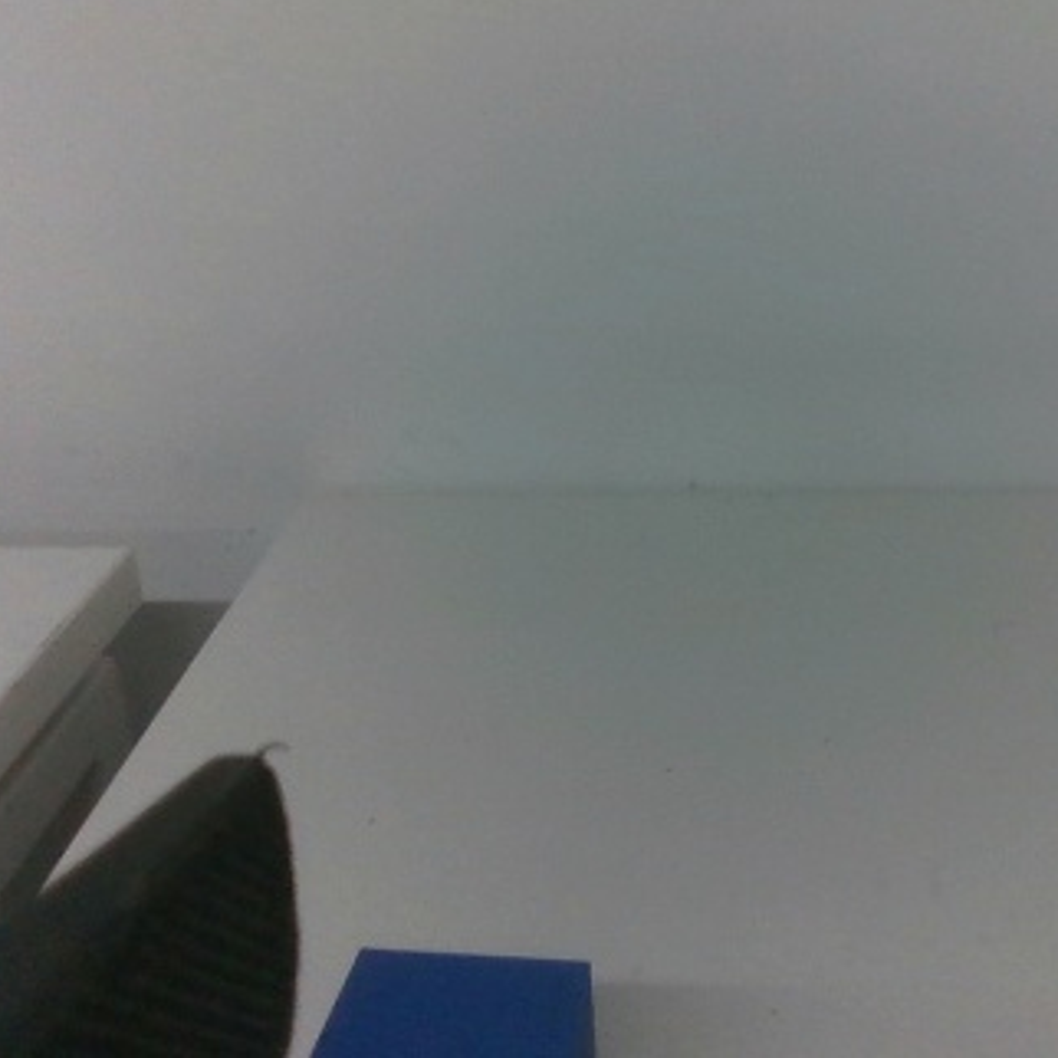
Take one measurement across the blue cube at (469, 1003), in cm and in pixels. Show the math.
Actual size ≈ 5.3 cm
Endpoints: (336, 1003), (593, 1003)
Size in the image = 593 - 336 = 257 px
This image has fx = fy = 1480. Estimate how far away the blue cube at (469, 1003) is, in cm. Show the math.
Distance = focal length · actual size / size in the image = 1480 · 5.3 / 257 = 30.5 cm
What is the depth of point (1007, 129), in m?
0.588
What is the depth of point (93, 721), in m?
0.576
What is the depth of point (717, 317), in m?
0.627
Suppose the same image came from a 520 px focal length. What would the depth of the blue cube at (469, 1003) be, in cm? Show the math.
Distance = focal length · actual size / size in the image = 520 · 5.3 / 257 = 10.7 cm
